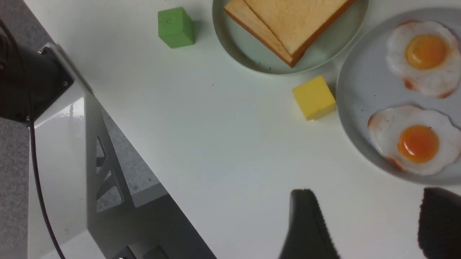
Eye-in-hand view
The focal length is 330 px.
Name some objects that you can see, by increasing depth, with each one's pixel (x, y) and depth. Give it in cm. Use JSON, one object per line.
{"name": "fried egg", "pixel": [416, 140], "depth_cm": 33.5}
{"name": "fried egg", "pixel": [426, 55], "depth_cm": 34.9}
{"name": "yellow cube", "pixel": [314, 98], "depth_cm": 35.0}
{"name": "gray plate", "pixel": [366, 86], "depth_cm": 36.8}
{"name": "bread slice", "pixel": [296, 24], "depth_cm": 37.0}
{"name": "bread slice", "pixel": [255, 23], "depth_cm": 40.0}
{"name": "green cube", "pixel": [176, 28], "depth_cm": 41.0}
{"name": "gray plate", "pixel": [241, 45], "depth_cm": 41.8}

